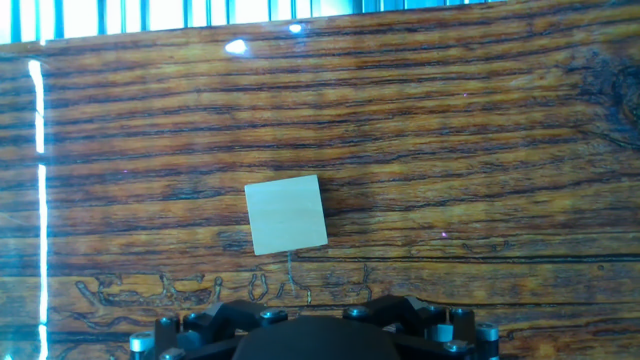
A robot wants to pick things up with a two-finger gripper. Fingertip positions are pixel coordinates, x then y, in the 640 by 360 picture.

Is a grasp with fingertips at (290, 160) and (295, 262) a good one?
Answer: Yes

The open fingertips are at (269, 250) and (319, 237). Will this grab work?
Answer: No

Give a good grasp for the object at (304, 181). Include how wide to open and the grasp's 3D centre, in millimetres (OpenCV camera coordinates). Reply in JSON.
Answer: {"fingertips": [[242, 219], [334, 204]], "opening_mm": 82, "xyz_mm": [-30, 32, 395]}

